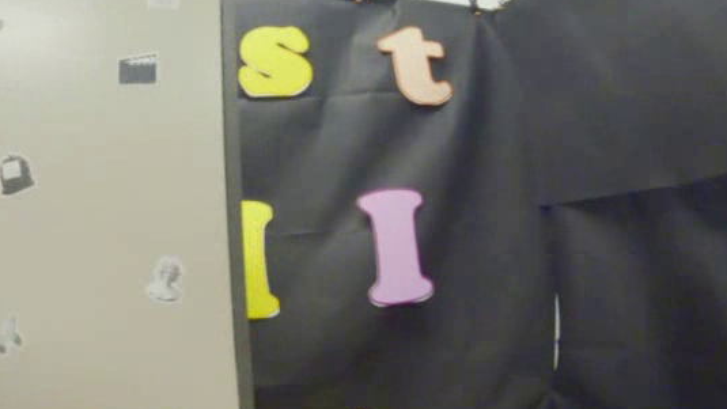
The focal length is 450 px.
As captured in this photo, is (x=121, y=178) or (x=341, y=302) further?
(x=341, y=302)

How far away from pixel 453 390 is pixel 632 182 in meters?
0.736

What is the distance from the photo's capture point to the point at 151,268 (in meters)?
0.424

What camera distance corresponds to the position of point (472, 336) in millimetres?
1066

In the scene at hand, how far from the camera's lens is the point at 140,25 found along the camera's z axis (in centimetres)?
45.3

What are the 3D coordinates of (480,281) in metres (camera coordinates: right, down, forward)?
(0.309, 0.216, 1.090)

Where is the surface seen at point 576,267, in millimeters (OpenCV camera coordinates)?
(579, 166, 1061)

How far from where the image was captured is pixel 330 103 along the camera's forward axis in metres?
1.099

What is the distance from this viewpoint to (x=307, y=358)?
0.974 meters

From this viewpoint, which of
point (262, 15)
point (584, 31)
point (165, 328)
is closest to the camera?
point (165, 328)

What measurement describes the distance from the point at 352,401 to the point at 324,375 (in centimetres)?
11.0

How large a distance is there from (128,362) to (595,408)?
1126 mm

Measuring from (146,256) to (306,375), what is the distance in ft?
2.248

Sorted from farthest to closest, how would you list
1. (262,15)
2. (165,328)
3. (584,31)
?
1. (262,15)
2. (584,31)
3. (165,328)

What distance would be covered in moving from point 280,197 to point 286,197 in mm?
13

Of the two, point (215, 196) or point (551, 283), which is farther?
point (551, 283)

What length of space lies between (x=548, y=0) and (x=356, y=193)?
2.712 ft

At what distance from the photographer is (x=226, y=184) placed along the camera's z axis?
46.2 cm

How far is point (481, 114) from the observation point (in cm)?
117.6

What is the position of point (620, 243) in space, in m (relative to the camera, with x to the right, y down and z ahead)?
(0.633, 0.083, 0.929)

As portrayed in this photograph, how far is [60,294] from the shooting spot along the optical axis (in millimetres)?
364

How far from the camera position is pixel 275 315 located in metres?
0.977
